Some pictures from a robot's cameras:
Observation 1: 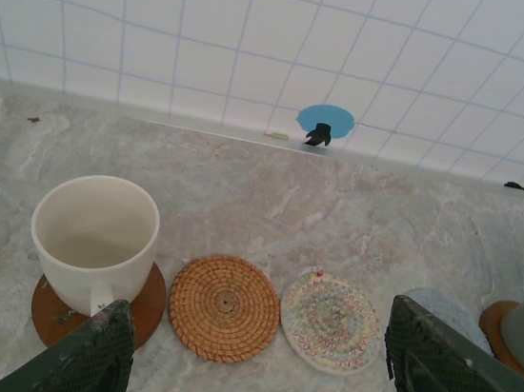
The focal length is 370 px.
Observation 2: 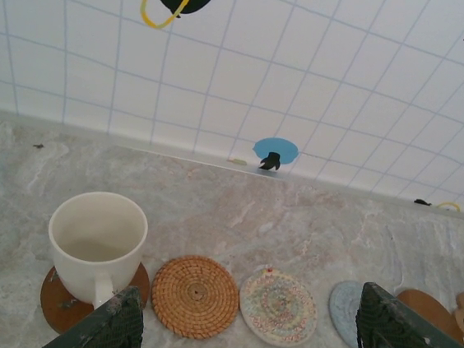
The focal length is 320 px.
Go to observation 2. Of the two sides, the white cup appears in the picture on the left.
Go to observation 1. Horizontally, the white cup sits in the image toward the left.
